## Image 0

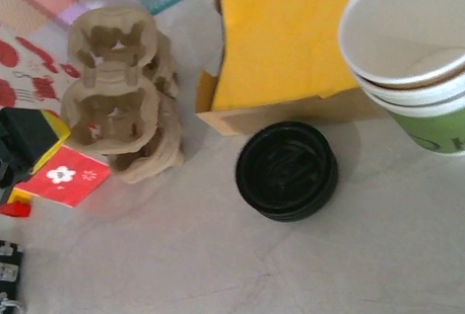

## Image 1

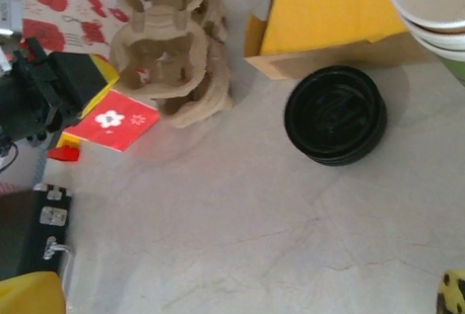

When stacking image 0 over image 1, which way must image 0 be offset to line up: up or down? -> up
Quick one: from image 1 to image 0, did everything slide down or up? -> down
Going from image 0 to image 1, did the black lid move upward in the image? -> yes
